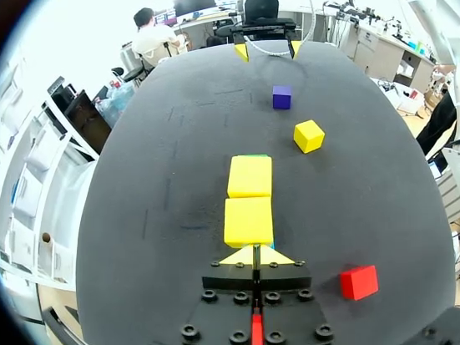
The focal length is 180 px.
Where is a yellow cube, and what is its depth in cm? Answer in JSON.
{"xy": [249, 215], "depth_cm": 11.1}
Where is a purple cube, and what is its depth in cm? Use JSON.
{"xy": [282, 93], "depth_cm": 26.5}
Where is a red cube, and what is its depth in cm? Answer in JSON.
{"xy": [360, 280], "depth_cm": 13.1}
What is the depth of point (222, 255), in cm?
18.1
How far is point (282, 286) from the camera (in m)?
0.069
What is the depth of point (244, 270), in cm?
7.6
